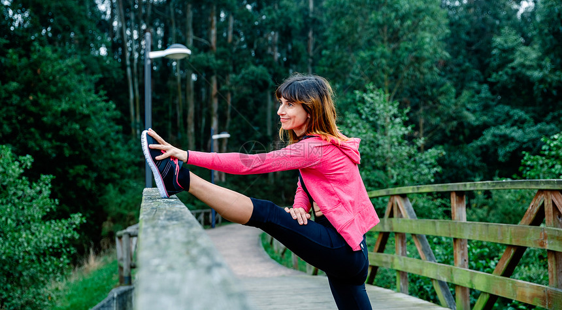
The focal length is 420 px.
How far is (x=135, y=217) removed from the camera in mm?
14047

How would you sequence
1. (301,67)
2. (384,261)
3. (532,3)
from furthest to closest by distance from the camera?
(301,67), (532,3), (384,261)

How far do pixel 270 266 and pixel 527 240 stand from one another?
7.32 meters

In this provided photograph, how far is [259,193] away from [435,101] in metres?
11.0

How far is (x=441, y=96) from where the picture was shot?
64.2ft

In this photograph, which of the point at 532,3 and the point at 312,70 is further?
the point at 312,70

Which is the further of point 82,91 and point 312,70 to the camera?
point 312,70

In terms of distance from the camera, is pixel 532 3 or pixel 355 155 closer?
pixel 355 155

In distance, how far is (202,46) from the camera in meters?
26.2

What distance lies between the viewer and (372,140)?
44.2 feet

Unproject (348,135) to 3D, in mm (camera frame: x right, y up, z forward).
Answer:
(2217, 653, 13797)

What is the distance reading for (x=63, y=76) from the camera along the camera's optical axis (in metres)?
14.5

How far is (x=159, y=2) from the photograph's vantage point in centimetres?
2809

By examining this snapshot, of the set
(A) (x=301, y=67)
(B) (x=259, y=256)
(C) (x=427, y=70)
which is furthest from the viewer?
(A) (x=301, y=67)

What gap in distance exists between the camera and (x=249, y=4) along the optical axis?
85.5 ft

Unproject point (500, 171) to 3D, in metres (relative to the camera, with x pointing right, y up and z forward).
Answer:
(10.17, -0.77, 19.47)

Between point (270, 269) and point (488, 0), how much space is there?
2057 centimetres

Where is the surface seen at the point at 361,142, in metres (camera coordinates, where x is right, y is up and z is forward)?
(2.54, 0.40, 13.27)

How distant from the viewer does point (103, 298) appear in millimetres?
7141

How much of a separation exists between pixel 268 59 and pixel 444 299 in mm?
22607

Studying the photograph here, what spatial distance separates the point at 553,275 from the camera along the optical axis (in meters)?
2.37

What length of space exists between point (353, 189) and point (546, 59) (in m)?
17.9

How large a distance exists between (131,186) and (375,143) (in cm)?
968
